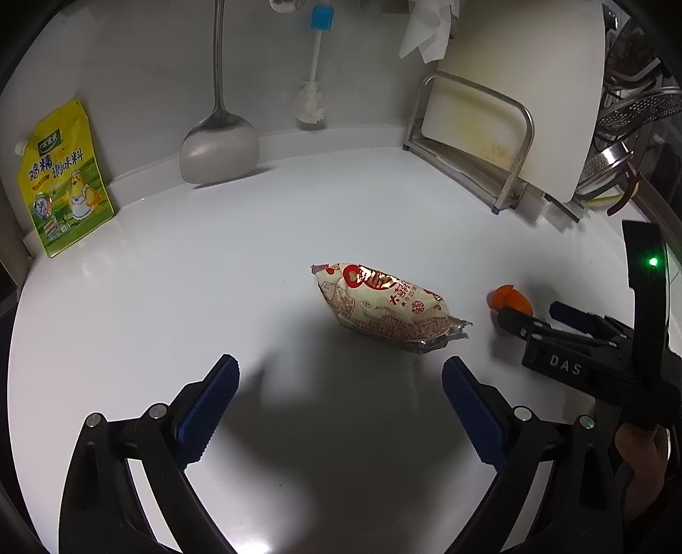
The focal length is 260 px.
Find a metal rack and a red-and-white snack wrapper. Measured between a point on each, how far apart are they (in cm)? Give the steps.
Metal rack: pixel (501, 189), depth ~ 31.9 cm
Red-and-white snack wrapper: pixel (373, 302), depth ~ 17.8 cm
Offset in the image plane ~ 26.7 cm
Depth offset = 31.9 - 17.8 = 14.1 cm
Distance = sqrt(offset in the image plane**2 + depth offset**2) = sqrt(26.7**2 + 14.1**2) = 30.2 cm
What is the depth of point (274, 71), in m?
0.240
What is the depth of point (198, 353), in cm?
15.2
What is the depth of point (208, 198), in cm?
26.5
